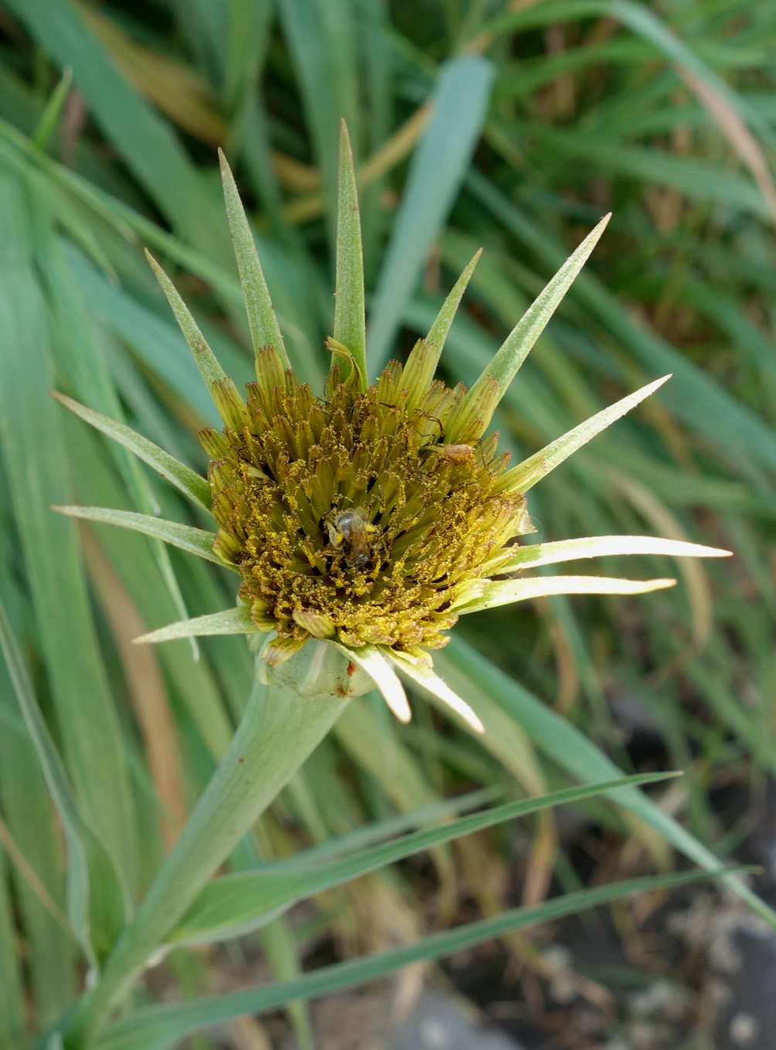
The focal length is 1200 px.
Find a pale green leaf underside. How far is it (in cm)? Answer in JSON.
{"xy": [301, 882], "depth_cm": 15.5}
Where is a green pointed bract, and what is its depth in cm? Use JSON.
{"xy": [348, 264], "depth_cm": 13.2}
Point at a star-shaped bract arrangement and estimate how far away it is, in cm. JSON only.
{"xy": [365, 486], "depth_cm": 13.9}
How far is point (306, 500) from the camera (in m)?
0.138
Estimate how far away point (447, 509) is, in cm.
13.7
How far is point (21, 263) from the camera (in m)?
0.193
